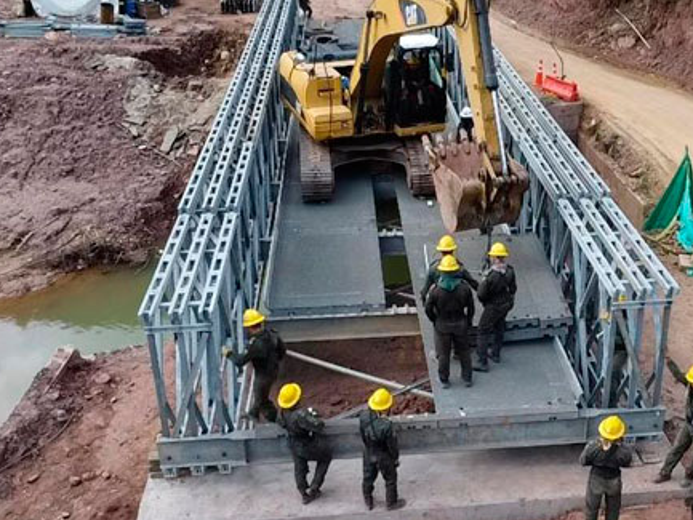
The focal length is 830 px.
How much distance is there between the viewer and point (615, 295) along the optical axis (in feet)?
26.2

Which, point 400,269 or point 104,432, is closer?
point 104,432

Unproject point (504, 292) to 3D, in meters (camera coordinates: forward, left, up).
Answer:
(8.91, -1.72, -0.35)

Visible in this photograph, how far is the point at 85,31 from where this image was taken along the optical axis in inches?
951

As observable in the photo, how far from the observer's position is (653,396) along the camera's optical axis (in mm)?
8412

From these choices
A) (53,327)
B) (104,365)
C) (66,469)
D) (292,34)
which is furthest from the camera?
(292,34)

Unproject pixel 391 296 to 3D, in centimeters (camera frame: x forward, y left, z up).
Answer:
(1214, -66, -54)

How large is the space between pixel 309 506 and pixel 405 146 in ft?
22.6

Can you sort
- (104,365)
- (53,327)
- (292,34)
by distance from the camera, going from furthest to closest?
(292,34) > (53,327) > (104,365)

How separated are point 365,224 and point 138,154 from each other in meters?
8.49

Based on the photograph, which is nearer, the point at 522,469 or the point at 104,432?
the point at 522,469

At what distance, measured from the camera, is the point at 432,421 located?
8.41 m

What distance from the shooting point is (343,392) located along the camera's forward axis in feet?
36.5

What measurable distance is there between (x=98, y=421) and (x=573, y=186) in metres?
6.66

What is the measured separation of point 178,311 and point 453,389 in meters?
3.08

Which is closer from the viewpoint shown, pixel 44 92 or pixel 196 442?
pixel 196 442

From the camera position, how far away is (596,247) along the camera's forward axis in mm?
8911

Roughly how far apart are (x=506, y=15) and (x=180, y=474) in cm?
2037

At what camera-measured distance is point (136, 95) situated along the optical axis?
20.4 meters

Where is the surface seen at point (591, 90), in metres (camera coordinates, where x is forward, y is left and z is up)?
(19.41, -5.86, 4.07)

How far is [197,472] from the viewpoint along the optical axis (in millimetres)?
8634

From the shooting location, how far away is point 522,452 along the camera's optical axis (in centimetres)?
884

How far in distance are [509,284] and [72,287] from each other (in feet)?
31.8
